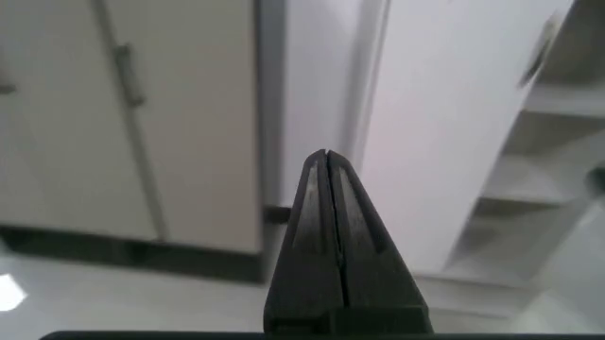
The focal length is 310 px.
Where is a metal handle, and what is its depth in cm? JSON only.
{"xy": [130, 86], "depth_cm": 50.9}
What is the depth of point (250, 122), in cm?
53.5
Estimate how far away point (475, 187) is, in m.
0.58
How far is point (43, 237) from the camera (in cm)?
87.8
